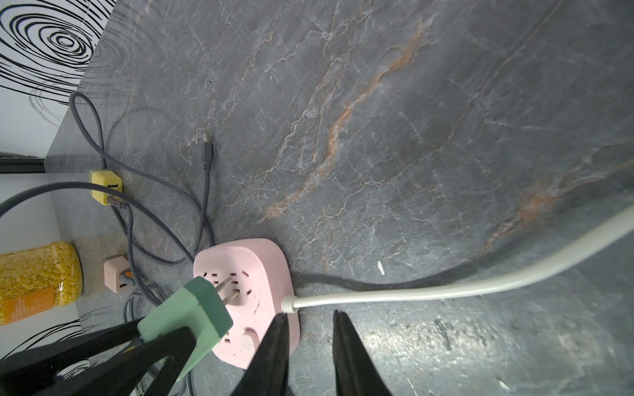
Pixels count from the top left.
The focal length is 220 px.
At what distance from the camera does the spot at [518, 100] appear? Round it. about 4 inches
Find the depth of the spot at [444, 138]. Round it. about 5 inches
What's the depth to the spot at [455, 250]? Round it. about 5 inches
Am I right that the spot at [554, 183] is closer to the camera than the spot at [53, 318], or not? yep
Distance of the spot at [195, 217] from the lens? Round it. about 10 inches
